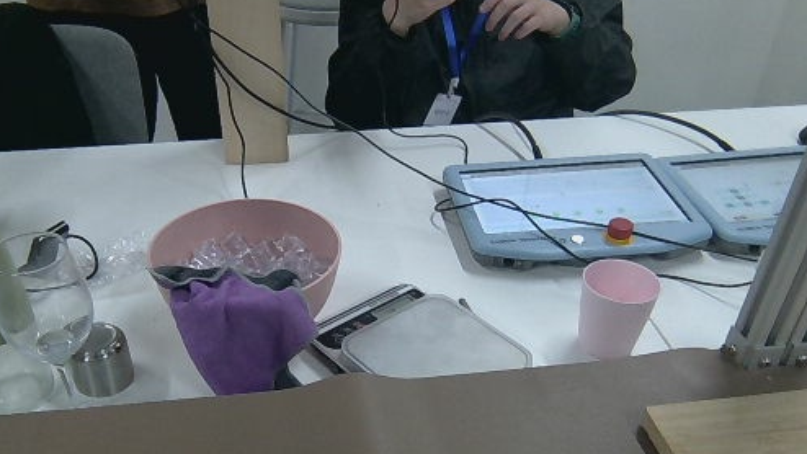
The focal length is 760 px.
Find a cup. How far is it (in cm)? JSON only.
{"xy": [621, 288], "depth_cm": 77.9}
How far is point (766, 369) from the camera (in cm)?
61.0
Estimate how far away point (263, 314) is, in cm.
69.4
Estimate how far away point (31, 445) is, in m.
0.554
